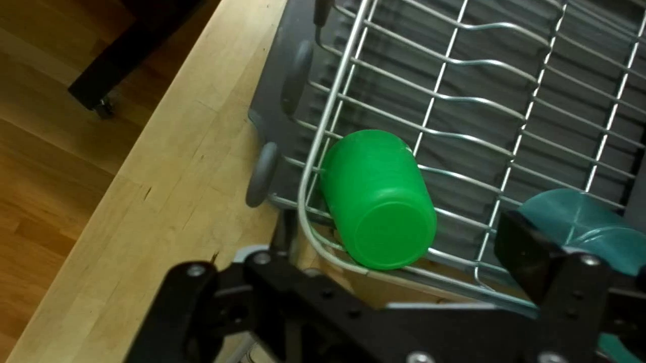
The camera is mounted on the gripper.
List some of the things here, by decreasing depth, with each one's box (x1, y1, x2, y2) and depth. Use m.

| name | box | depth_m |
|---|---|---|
| metal dish rack | [249, 0, 646, 314] | 0.283 |
| teal cup | [518, 189, 646, 363] | 0.276 |
| green plastic cup | [320, 130, 437, 270] | 0.206 |

